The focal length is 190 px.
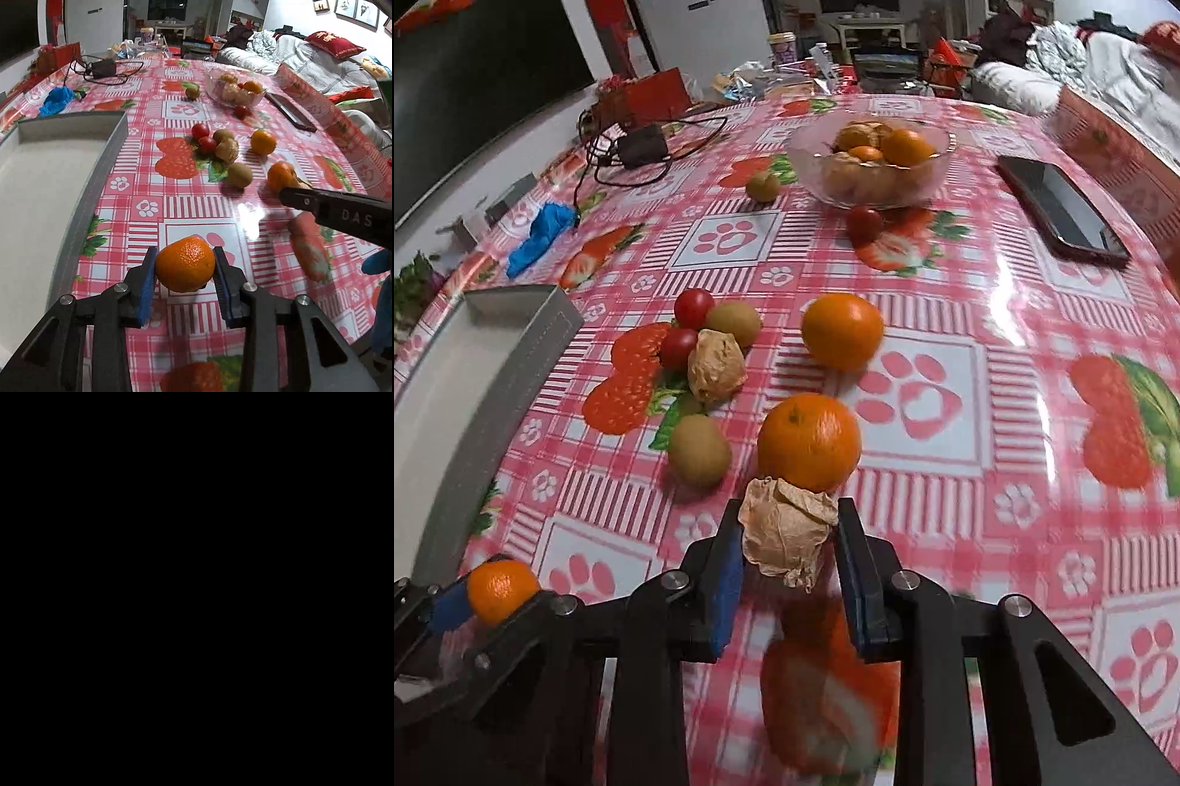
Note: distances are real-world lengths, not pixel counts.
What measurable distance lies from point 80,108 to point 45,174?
0.168 m

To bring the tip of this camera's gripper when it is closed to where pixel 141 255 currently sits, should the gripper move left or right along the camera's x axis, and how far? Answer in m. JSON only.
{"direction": "left", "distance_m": 0.034}

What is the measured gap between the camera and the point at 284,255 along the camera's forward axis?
0.152 meters

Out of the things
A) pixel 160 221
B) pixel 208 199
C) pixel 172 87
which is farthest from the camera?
pixel 172 87

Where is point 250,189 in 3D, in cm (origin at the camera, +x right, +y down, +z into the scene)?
(5.9, -0.8, 19.4)

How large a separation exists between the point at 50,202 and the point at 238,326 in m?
0.187

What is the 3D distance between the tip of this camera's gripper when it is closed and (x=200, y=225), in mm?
36

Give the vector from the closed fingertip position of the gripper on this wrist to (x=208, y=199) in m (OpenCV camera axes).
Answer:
(0.020, -0.038, 0.048)

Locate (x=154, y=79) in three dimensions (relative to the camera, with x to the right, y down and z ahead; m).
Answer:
(-0.092, -0.273, 0.363)

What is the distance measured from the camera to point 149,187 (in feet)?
0.571

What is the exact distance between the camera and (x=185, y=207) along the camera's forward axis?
6.58 inches

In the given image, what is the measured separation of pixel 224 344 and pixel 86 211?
0.146 metres

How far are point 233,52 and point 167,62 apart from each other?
1947 mm

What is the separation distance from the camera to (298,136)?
0.305 m

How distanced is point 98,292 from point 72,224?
0.053 metres

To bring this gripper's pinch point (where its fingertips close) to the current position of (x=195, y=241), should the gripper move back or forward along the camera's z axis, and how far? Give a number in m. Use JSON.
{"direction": "back", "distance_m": 0.027}

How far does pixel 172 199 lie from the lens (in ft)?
0.558

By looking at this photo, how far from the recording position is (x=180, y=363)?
87mm

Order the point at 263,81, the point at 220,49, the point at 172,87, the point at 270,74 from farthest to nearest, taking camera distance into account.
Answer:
the point at 220,49 > the point at 270,74 > the point at 263,81 > the point at 172,87

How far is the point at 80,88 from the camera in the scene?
12.81 inches

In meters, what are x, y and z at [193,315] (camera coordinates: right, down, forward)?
(-0.001, 0.085, 0.111)

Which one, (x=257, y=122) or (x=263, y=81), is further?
(x=263, y=81)

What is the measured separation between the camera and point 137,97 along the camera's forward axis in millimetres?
293

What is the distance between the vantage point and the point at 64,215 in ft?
0.450

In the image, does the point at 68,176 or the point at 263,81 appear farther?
the point at 263,81

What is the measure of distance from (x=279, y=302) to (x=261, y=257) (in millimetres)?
83

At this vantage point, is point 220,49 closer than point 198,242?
No
